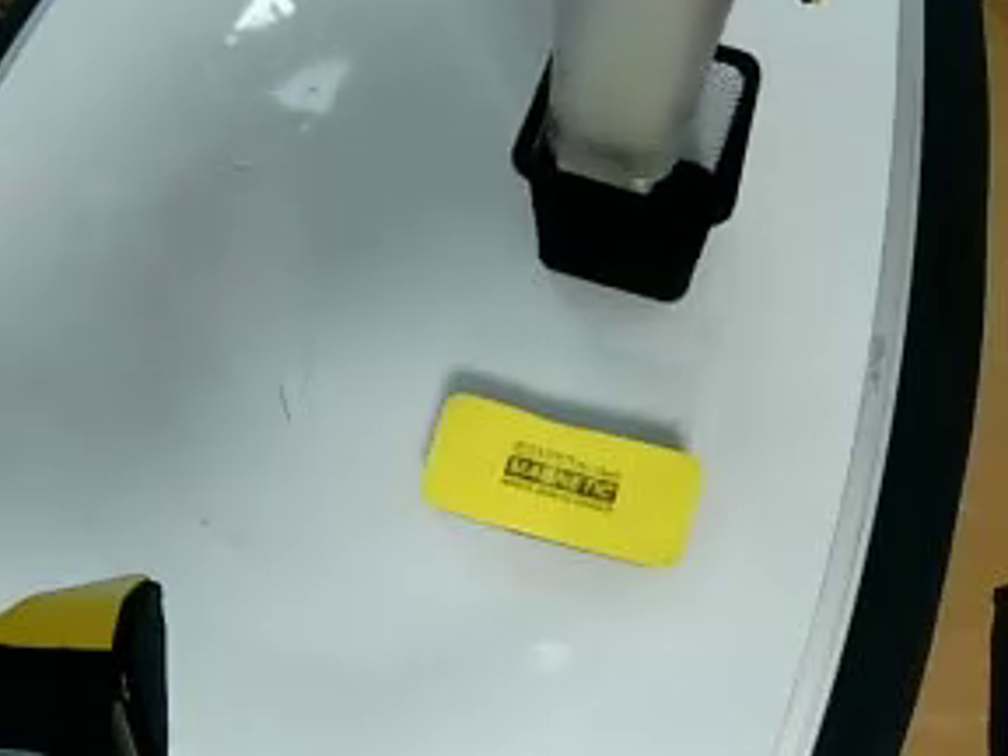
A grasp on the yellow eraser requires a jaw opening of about 0.047 m.
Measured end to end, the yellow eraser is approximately 0.108 m.
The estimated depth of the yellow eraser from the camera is 0.285 m.
